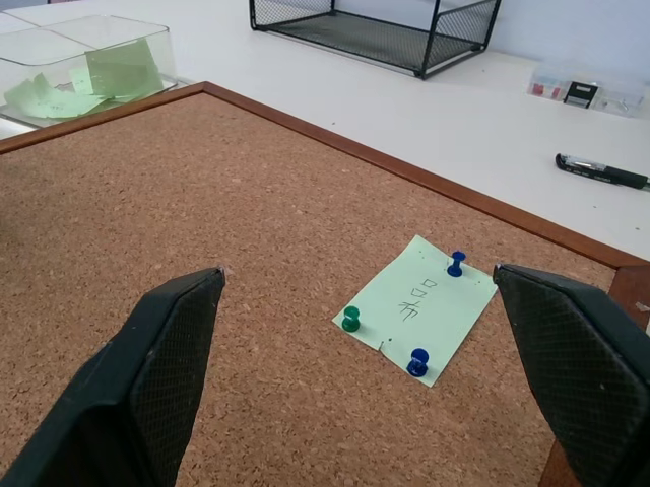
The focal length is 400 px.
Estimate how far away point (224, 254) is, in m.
0.208
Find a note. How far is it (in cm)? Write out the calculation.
Position in the image: (416, 309)
Endpoints: (376, 276), (466, 336)
Apparent span = sqrt((466 - 376)**2 + (336 - 276)**2) = 108 px
Actual span ~ 5.1 cm
Distance = focal length * actual span / apparent span = 400 * 5.1 / 108 = 18.9 cm
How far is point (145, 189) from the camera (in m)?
0.250
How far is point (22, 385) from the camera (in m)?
0.148
